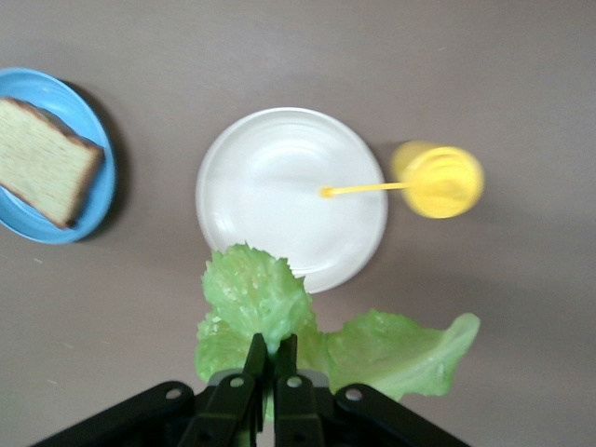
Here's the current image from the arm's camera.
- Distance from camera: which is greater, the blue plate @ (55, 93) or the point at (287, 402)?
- The blue plate @ (55, 93)
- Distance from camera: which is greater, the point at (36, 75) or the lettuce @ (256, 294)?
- The point at (36, 75)
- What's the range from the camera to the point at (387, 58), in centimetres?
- Approx. 34.9cm
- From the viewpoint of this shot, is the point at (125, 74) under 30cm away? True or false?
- False
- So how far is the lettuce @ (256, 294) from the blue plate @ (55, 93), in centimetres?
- Approx. 40.3cm
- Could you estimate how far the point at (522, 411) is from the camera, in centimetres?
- Approx. 41.8cm
